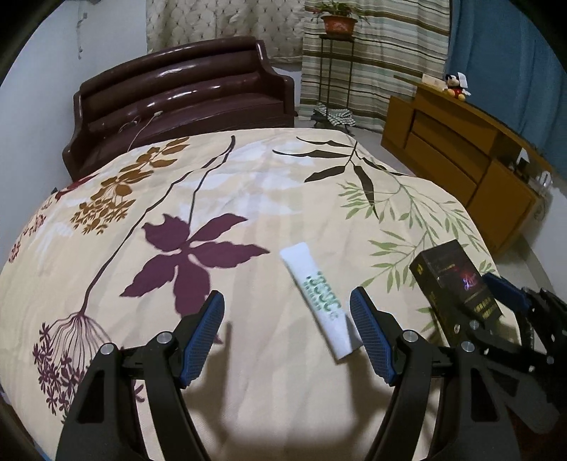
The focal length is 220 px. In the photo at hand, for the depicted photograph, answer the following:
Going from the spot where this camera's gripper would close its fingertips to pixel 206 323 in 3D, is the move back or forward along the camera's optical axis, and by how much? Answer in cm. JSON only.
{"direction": "back", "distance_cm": 4.2}

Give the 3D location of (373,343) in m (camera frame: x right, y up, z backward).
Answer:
(0.037, -0.045, -0.080)

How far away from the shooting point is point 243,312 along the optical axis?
0.457 ft

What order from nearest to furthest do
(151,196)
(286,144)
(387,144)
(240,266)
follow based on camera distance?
(240,266)
(151,196)
(286,144)
(387,144)

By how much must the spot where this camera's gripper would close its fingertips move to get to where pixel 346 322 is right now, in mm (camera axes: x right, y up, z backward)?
(37, -17, 8)

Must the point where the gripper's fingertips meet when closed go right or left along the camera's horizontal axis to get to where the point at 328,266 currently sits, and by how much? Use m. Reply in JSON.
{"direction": "right", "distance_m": 0.033}

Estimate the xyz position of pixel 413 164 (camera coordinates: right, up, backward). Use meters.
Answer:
(0.948, 0.553, -1.371)

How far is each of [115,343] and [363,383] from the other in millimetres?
176

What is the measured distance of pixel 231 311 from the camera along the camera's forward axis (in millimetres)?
139

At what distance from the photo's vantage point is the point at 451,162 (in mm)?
1006

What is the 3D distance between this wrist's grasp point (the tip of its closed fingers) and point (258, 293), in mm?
27

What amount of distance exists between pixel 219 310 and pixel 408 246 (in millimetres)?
168

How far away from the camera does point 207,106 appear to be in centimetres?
142.3

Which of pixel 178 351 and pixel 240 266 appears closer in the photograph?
pixel 178 351

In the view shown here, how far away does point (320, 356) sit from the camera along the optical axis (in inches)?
4.74

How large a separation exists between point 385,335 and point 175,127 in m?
1.585

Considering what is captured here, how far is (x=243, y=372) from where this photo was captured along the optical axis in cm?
11.3

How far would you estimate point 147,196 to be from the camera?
0.226m

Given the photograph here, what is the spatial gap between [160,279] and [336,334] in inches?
5.46

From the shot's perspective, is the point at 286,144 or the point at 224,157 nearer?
the point at 224,157

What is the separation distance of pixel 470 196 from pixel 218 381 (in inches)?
56.17

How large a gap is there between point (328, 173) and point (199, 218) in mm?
169

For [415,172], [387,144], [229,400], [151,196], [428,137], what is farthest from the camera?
[387,144]

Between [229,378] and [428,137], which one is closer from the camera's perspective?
[229,378]

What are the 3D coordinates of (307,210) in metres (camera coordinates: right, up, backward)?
(0.020, 0.027, -0.208)

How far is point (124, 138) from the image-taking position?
1107 millimetres

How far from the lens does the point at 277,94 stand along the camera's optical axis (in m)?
1.511
